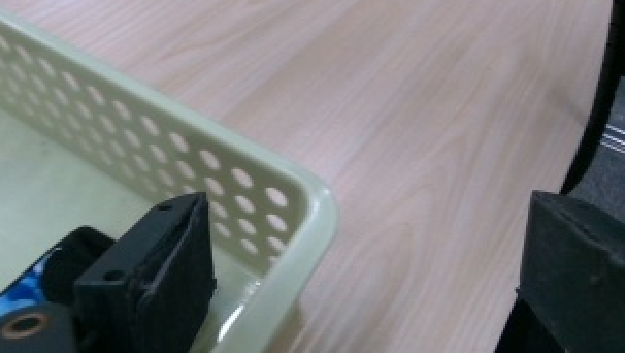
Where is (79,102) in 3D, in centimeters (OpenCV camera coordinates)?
(-10.3, -3.3, 20.2)

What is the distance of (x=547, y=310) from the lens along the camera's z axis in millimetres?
85

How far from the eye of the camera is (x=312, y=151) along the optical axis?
262 mm

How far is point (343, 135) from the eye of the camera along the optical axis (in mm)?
271

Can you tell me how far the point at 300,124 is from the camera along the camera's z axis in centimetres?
27.5

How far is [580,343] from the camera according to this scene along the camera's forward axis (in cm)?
7.5

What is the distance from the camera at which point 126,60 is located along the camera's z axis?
307mm

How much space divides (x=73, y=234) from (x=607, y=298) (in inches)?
7.66

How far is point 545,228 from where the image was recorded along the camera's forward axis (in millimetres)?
86

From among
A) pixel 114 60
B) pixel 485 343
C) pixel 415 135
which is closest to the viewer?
pixel 485 343

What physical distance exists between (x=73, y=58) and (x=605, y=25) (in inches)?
15.09

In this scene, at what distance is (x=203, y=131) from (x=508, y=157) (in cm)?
18.9

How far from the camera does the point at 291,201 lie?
15.0 centimetres

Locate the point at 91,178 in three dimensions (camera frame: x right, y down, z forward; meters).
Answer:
(-0.118, 0.001, 0.244)

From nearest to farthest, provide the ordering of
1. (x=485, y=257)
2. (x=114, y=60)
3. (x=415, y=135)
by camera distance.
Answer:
1. (x=485, y=257)
2. (x=415, y=135)
3. (x=114, y=60)

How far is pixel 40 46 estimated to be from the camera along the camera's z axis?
18.8 cm

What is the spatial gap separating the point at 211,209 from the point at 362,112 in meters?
0.13

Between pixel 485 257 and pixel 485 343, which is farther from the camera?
pixel 485 257

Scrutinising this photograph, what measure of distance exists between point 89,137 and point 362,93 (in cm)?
16.2

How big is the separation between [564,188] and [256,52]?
0.22 m

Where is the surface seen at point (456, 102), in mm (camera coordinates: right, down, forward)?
(96, -49, 293)

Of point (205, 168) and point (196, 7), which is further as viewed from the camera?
point (196, 7)

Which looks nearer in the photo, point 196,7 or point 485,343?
point 485,343
